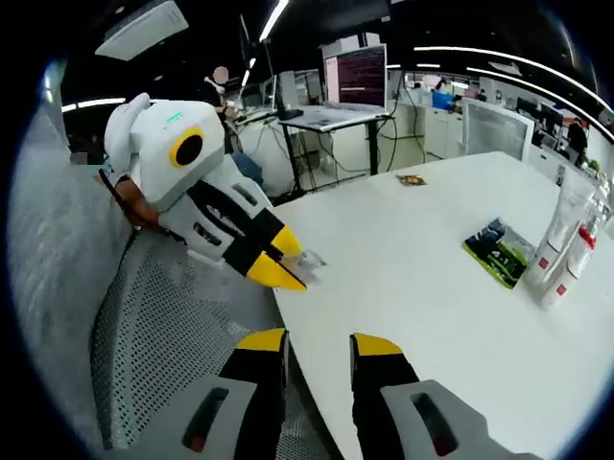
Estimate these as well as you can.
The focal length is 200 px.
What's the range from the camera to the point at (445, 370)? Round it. 0.14 metres
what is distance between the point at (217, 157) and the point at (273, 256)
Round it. 0.09 metres
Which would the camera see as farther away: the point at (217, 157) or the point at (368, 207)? the point at (368, 207)
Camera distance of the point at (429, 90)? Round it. 1.93 metres
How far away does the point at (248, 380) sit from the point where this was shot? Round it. 0.06 metres
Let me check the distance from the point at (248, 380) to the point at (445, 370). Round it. 0.19 metres
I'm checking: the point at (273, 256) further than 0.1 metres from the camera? yes
